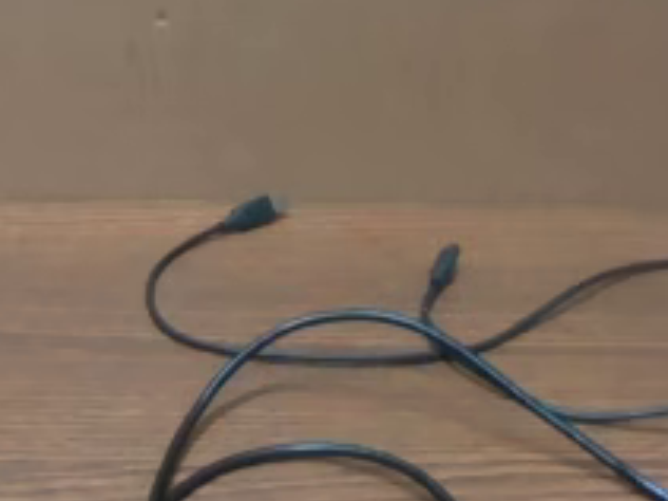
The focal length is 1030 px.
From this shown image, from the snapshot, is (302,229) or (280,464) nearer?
(280,464)

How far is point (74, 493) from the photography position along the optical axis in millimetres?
380

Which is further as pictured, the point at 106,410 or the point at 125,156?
the point at 125,156

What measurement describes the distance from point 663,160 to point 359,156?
18.7cm

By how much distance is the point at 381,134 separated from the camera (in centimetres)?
63.4

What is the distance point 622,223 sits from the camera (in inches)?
25.69

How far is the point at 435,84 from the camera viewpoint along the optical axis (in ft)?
2.050

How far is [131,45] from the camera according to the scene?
0.585 meters

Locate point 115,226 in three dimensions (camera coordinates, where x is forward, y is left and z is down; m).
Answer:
(0.592, 0.129, -0.014)

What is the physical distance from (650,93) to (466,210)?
12.7 cm

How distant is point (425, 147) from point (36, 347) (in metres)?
0.282

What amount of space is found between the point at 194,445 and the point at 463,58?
310 mm

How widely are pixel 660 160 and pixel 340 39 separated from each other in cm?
21.6

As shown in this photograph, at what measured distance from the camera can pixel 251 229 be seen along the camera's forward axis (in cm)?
60.2

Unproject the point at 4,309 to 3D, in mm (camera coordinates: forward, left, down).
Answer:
(497, 165, 30)

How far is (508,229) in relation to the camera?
63.0cm

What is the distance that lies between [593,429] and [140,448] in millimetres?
190

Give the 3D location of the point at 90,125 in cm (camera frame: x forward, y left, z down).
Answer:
(60.2, 14.7, -7.5)

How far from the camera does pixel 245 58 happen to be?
1.969 ft

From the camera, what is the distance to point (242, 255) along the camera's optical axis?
1.873 feet

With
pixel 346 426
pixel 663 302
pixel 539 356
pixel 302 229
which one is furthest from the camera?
pixel 302 229

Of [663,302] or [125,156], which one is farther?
[125,156]

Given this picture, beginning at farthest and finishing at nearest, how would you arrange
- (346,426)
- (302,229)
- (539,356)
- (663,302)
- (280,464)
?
(302,229) > (663,302) > (539,356) > (346,426) > (280,464)
